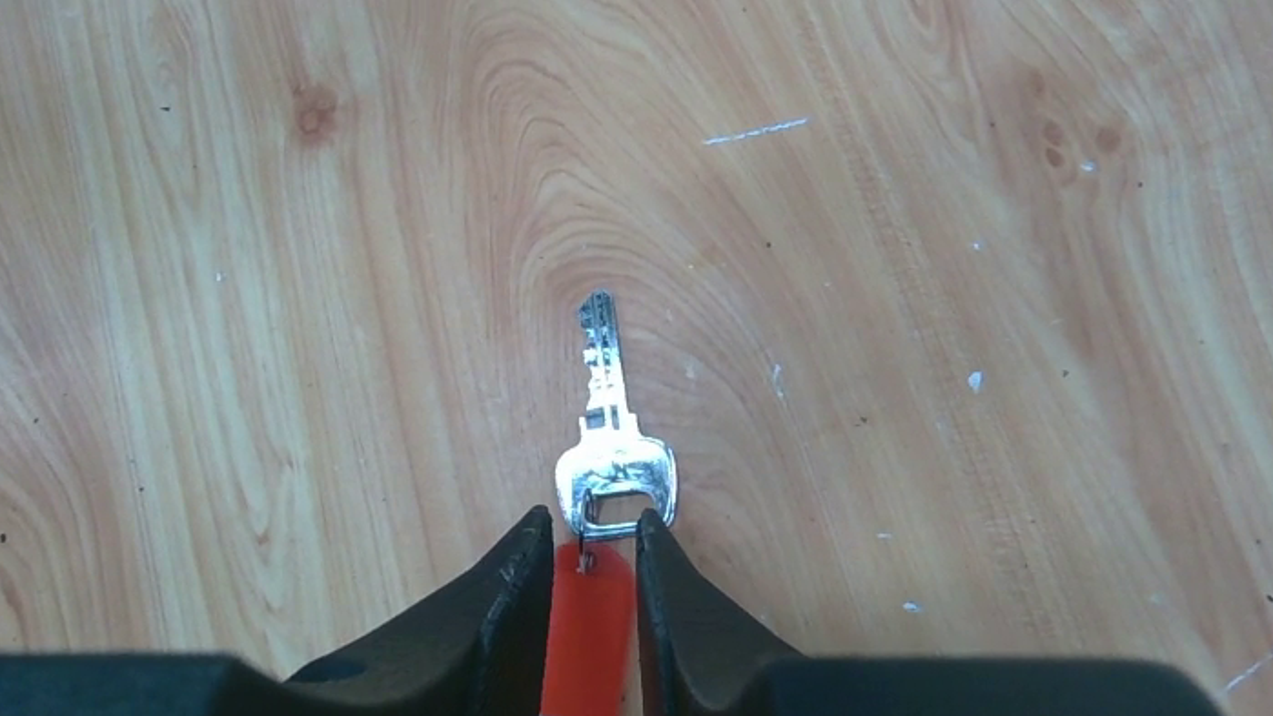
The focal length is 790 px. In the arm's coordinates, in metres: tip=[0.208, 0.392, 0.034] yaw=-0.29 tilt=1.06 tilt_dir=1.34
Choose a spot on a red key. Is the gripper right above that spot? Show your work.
Red key: at (594, 594)
Where the gripper would land: (599, 531)
Error right in the picture ≈ -0.001 m
Error up in the picture ≈ -0.012 m
Picture right, in the arm's axes = (cos(yaw), sin(yaw)) = (cos(-0.29), sin(-0.29)) = (0.958, -0.286)
Picture up, in the arm's axes = (-sin(yaw), cos(yaw)) = (0.286, 0.958)
Move = error right × picture right + error up × picture up = -0.001 × (0.958, -0.286) + (-0.012) × (0.286, 0.958) = (-0.004, -0.011) m
Goal = tip + move = (0.208, 0.392) + (-0.004, -0.011) = (0.204, 0.381) m
Length of the move = √((-0.004)² + (-0.011)²) = 0.012 m
Lined up (within 0.02 m)? 0.012 < 0.02, so yes
